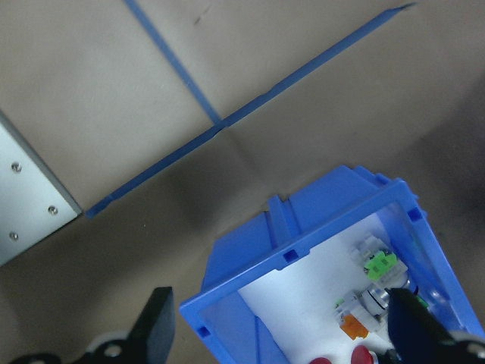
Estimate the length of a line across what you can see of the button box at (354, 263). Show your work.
True span ≈ 19.0 cm
Opposite edges: (199, 293), (440, 247)
Span in pixels = √((440 − 199)² + (293 − 247)²) = 245 px
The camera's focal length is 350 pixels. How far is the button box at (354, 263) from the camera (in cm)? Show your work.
Distance from the camera = focal length × true span / span in pixels = 350 × 19.0 / 245 = 27.1 cm
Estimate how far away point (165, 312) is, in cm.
13.0
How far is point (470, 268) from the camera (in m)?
0.421
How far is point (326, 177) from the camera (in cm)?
38.5
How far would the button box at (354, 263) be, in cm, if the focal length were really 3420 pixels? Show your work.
Distance from the camera = focal length × true span / span in pixels = 3420 × 19.0 / 245 = 265.2 cm
